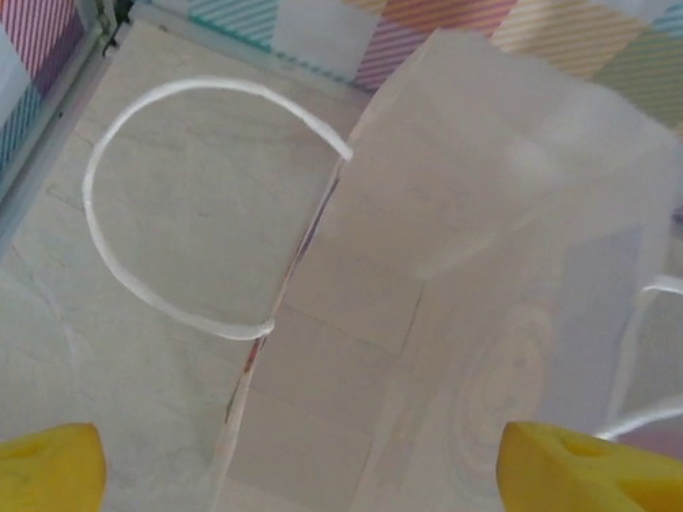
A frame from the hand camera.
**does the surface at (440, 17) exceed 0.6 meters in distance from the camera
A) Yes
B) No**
B)

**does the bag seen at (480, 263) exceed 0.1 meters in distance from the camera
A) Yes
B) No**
A)

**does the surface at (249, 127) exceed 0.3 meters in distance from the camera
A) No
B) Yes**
B)

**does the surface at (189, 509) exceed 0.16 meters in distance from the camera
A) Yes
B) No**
A)

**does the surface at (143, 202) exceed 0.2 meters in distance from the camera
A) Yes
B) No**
A)

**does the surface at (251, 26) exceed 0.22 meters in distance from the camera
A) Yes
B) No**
A)

